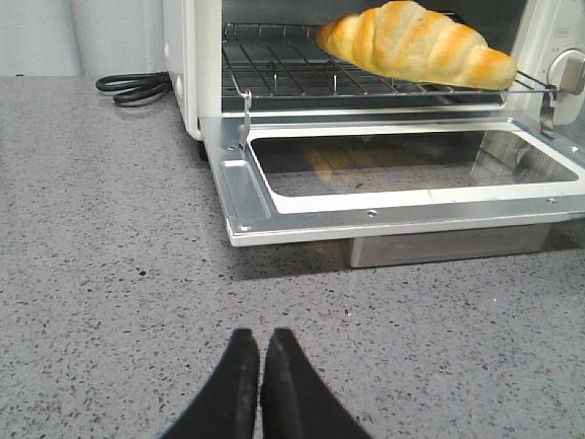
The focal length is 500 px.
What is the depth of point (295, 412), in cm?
7.8
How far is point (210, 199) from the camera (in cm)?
36.9
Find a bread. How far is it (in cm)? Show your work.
Location: (399, 40)
Edges: (324, 25), (512, 59)
Apparent size = √((512 − 324)² + (59 − 25)²) = 191 px
Real size ≈ 14.8 cm
Distance = focal length × real size / apparent size = 500 × 14.8 / 191 = 38.7 cm
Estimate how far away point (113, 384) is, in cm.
22.3
